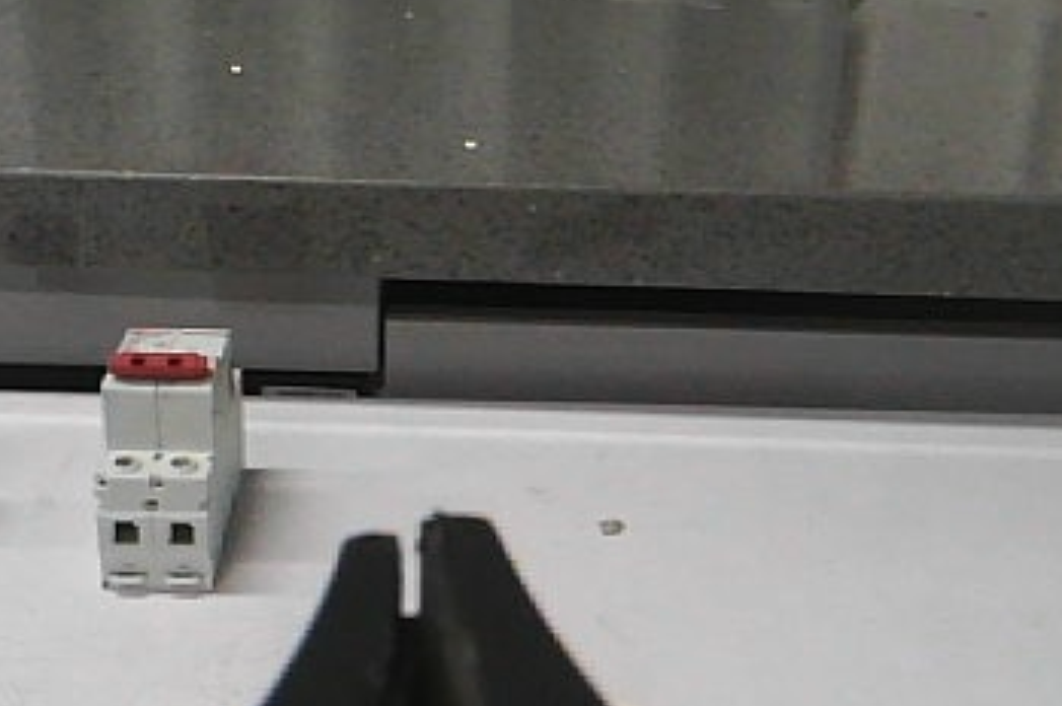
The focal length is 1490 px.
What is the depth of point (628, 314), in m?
0.592
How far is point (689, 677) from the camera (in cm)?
43.8
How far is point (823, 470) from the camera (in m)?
0.550
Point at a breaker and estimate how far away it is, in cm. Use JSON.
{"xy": [174, 406], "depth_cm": 46.8}
